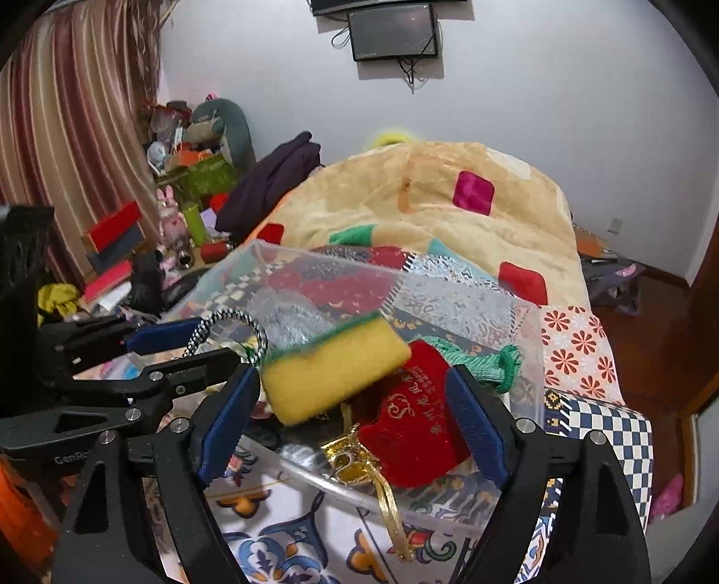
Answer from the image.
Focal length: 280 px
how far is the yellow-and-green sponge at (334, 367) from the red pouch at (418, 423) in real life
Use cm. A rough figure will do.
5
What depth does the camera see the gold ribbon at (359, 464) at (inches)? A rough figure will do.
4
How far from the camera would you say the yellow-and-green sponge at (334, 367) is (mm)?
125
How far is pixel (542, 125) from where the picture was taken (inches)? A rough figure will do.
37
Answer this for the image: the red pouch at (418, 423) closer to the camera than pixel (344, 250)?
yes
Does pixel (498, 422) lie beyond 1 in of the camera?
yes
